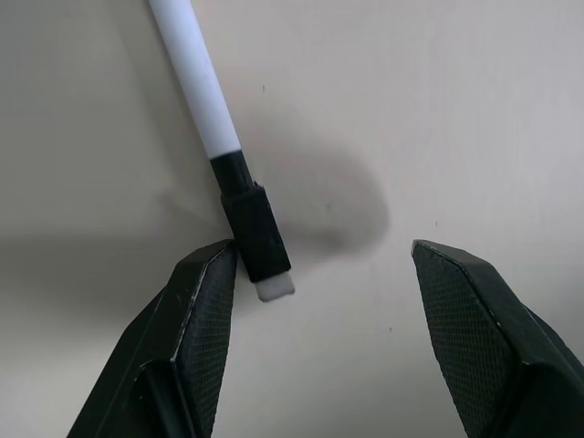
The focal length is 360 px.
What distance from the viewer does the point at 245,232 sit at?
0.328 ft

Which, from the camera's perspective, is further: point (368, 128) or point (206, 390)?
point (368, 128)

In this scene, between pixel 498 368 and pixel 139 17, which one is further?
pixel 139 17

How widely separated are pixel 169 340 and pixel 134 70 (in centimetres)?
7.0

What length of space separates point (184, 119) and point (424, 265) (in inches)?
3.07

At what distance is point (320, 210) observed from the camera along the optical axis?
11.1cm

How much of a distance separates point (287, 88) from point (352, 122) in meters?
0.02

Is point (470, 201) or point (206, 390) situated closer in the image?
point (206, 390)

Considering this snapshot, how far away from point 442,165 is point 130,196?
0.10m

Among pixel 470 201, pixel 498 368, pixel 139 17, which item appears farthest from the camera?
pixel 470 201

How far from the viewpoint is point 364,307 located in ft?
0.39

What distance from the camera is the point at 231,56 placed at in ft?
0.32

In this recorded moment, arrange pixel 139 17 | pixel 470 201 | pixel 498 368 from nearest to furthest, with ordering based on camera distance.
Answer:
pixel 498 368 → pixel 139 17 → pixel 470 201

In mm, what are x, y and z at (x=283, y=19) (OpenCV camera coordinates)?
(-3, -56, 99)

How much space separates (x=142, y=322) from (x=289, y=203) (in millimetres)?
55

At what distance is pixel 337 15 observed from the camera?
0.10 metres

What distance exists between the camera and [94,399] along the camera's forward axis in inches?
2.24

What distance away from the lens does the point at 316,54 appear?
0.10m

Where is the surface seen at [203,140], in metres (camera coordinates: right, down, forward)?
(-0.024, -0.021, 0.096)

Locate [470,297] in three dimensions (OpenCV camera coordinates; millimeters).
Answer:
(35, 15, 71)

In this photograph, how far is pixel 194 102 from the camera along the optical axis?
0.09m

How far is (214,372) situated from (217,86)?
0.07 m

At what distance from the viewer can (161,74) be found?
0.09m
